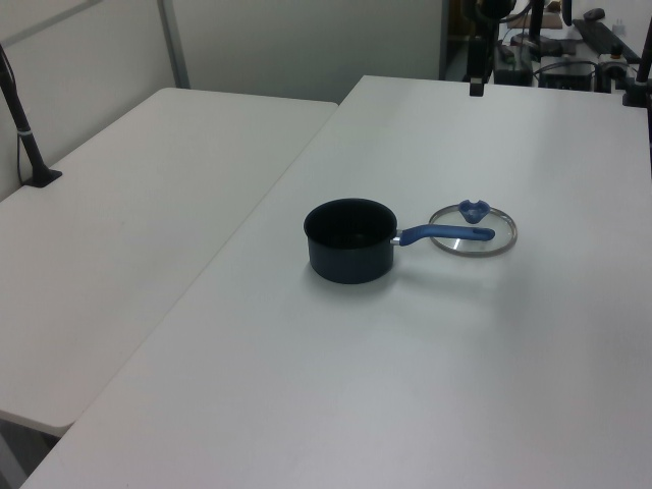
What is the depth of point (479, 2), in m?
0.91
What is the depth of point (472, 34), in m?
0.96
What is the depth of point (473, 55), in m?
0.93
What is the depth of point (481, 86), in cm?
97.5
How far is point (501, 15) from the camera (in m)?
0.92
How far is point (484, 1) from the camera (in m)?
0.90
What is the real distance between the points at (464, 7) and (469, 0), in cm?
1.7
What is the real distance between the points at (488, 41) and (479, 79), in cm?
5.8
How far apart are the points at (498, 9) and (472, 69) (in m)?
0.09
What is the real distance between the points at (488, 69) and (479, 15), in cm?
14.7
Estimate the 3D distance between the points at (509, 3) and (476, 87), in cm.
12.8
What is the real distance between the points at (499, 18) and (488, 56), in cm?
5.6
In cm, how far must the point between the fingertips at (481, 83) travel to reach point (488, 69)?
4.4
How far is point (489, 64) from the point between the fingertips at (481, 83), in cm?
4.6
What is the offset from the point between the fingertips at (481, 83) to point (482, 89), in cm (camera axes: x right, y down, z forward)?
-1.0, 2.2, -4.6
